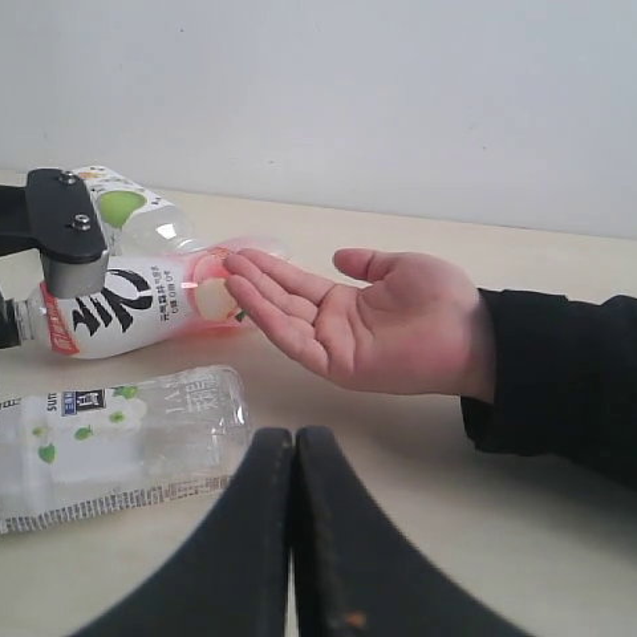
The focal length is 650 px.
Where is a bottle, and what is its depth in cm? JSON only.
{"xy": [93, 451], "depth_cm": 31.8}
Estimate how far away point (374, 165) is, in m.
0.670
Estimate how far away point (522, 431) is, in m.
0.315
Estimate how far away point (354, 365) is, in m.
0.334
